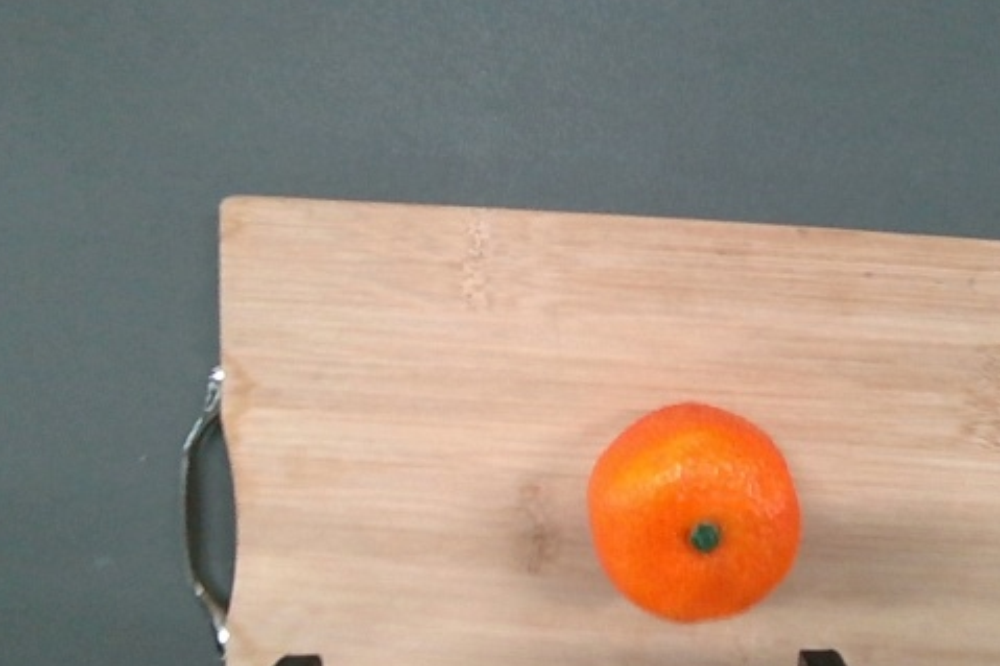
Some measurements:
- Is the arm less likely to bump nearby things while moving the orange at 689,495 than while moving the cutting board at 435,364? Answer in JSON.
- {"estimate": "yes"}
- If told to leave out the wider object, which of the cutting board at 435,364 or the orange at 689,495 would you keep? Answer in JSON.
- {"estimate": "the orange"}
